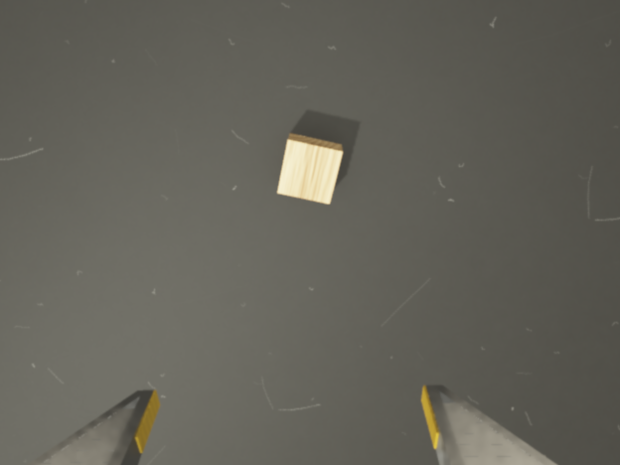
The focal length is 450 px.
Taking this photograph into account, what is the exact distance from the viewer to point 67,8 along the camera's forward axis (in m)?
0.27

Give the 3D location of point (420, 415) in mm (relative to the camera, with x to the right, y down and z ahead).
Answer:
(102, 169, 406)

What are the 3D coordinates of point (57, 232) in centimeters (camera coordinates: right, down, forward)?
(-19.0, 0.0, 33.6)

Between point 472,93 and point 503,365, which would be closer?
point 472,93

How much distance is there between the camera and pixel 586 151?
30.0 cm

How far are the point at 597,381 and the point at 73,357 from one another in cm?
45.7

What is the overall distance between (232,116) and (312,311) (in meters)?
0.16

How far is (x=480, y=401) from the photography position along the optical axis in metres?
0.40

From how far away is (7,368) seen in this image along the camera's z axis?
0.39 metres

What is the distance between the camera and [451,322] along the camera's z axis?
361 millimetres

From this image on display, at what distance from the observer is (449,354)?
0.38m

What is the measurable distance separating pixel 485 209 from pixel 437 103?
0.08 metres

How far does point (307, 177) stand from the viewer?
29.3cm

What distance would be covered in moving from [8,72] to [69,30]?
0.05 metres

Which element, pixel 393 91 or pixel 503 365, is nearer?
pixel 393 91

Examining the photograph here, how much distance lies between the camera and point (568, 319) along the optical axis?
0.36m
